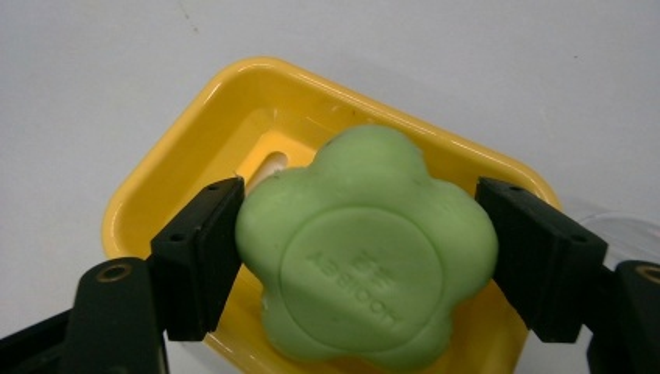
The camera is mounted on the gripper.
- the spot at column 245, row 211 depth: 8cm.
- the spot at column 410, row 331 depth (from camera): 7cm.
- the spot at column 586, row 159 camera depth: 14cm.
